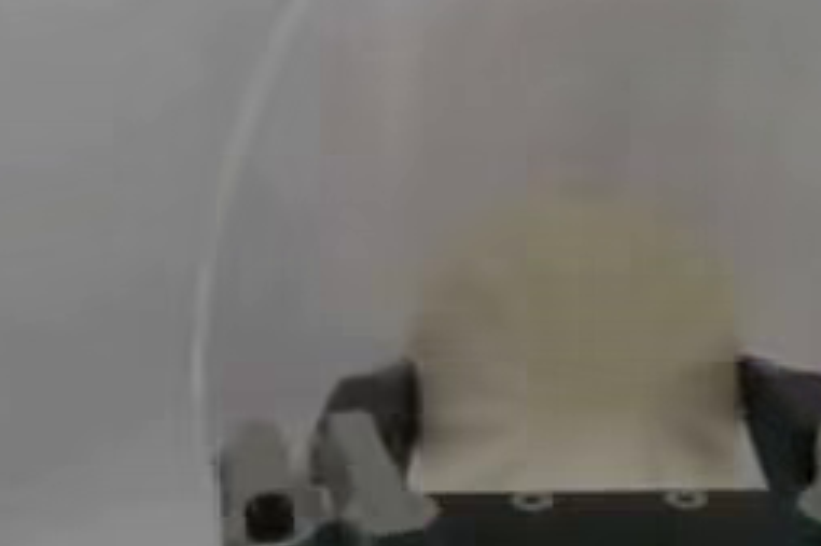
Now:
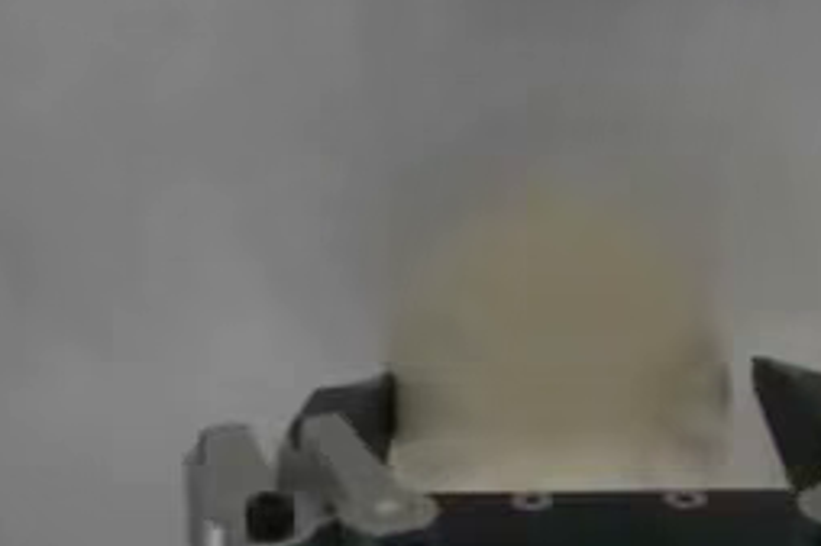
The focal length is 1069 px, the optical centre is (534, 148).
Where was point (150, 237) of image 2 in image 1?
hidden
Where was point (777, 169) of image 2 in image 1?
out of view
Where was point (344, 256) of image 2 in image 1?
out of view
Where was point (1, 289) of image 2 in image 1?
out of view
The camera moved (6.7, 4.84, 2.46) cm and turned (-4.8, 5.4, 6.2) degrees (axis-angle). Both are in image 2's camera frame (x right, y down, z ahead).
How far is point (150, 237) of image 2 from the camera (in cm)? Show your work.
In image 1: hidden, so can't triangulate
Depth by eye ≈ 22.0 cm
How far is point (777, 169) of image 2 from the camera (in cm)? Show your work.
In image 1: out of view, so can't triangulate
Depth by eye ≈ 25.4 cm
